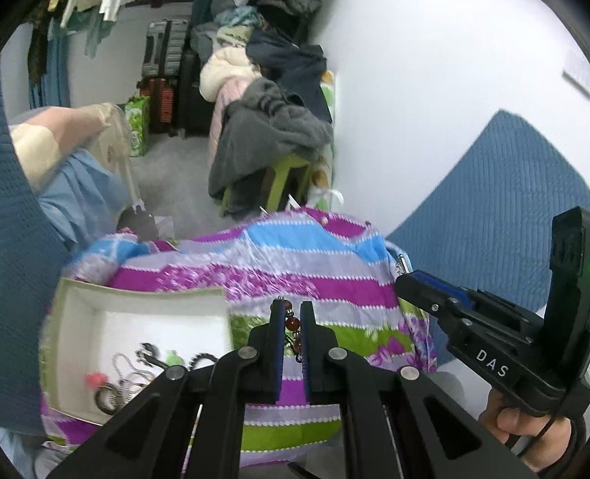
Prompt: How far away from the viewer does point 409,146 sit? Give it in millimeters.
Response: 575

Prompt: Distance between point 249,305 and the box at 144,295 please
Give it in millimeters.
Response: 172

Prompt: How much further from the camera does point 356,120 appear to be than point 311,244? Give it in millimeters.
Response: 295

